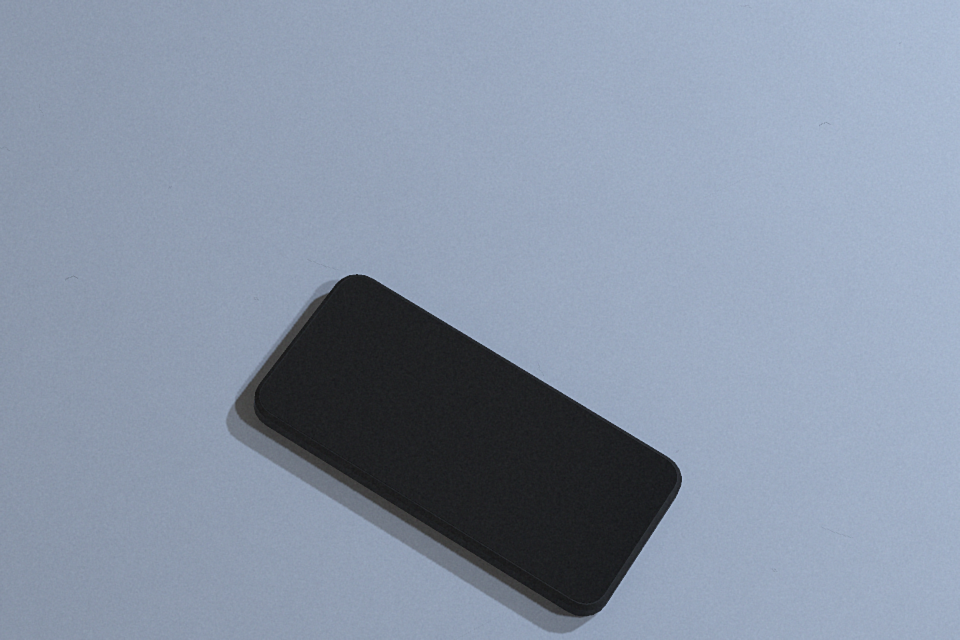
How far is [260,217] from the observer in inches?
40.23

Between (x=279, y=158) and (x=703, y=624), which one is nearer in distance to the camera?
(x=703, y=624)

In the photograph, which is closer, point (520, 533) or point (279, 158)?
point (520, 533)

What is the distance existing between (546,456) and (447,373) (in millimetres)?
46

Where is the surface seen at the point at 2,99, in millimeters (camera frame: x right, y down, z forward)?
(-173, -80, 1031)

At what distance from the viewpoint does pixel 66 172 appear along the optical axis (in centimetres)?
102.0

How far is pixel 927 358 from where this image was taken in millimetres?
1031

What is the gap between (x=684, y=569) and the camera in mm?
977

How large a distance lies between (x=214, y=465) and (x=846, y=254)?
9.81 inches

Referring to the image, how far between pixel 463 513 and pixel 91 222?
0.565 ft

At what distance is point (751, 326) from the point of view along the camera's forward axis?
40.44 inches

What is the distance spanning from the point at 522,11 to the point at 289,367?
7.25 inches

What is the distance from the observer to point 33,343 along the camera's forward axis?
0.985 meters

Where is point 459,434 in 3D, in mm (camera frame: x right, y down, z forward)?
(-7, 39, 981)

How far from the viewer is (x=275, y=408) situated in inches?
38.43

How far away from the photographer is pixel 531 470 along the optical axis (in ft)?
3.208

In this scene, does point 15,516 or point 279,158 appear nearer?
point 15,516

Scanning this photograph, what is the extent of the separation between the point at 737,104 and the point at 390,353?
178 mm

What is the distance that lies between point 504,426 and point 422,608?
0.072 meters

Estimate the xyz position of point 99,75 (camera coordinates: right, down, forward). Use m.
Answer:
(-0.139, -0.089, 1.042)

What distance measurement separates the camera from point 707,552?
981 mm
